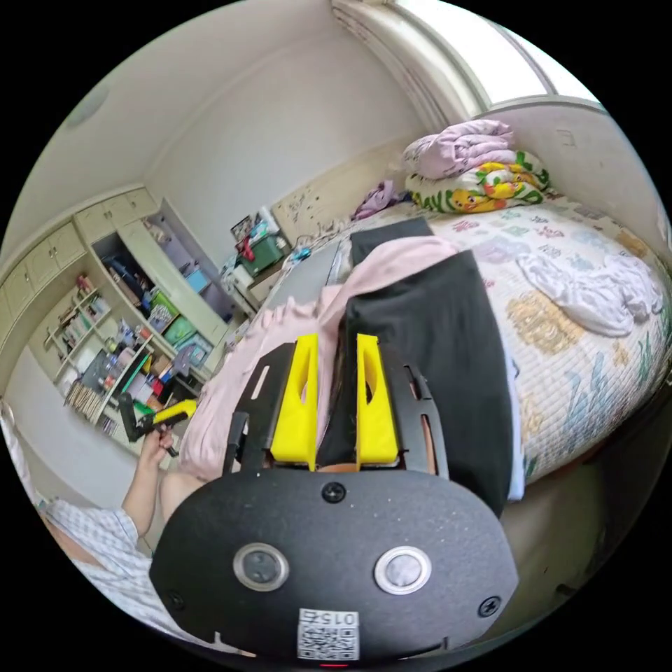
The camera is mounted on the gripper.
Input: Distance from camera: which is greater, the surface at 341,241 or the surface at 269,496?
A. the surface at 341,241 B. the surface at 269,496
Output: A. the surface at 341,241
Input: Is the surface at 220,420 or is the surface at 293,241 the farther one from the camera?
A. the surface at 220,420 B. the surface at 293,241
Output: B. the surface at 293,241
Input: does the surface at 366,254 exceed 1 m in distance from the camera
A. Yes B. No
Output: B. No
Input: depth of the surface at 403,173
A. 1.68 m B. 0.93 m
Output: A. 1.68 m
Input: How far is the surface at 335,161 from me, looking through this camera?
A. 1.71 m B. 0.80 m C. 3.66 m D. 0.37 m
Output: A. 1.71 m
